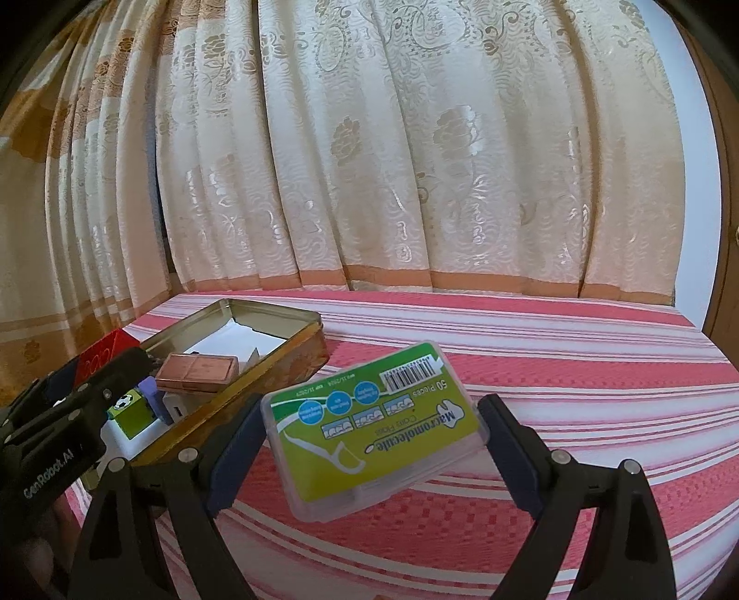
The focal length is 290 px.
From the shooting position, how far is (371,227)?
456 mm

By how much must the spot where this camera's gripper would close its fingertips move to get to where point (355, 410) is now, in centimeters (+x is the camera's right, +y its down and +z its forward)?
(-0.7, -0.3, -3.1)

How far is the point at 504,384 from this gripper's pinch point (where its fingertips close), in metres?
0.170

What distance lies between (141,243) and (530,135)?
0.815 metres

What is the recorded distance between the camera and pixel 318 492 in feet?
0.258

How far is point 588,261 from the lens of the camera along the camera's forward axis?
14.49 inches

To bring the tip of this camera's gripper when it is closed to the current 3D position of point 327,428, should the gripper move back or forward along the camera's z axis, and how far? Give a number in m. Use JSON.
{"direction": "back", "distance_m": 0.036}

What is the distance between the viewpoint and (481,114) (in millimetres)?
312

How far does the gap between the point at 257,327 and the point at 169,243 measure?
1.516 feet

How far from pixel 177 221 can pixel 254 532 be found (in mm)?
672

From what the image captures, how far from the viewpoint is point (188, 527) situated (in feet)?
0.132

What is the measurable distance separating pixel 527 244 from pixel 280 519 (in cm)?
47.2

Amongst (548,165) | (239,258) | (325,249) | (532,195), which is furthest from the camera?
(239,258)

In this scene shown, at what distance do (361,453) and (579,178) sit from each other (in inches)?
18.09

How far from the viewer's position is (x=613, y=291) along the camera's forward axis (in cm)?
36.9

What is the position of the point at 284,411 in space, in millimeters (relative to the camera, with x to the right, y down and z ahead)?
(-32, 34, 97)

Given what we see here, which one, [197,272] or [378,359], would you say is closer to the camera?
[378,359]

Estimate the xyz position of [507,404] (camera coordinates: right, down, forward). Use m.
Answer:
(0.117, 0.075, 0.219)

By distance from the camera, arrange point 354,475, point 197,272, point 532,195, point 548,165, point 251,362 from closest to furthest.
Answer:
point 354,475 → point 251,362 → point 548,165 → point 532,195 → point 197,272

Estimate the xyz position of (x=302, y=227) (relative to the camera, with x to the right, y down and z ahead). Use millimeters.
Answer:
(-122, -157, 464)

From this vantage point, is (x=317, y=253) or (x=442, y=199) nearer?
(x=442, y=199)

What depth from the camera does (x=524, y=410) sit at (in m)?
0.208

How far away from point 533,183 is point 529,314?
7.98 inches

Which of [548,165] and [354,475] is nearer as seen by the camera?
[354,475]

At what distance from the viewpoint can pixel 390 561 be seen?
0.115 meters

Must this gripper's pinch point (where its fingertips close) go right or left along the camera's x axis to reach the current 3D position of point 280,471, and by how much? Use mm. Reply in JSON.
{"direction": "left", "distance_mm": 33}

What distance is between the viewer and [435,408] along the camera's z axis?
0.324 ft
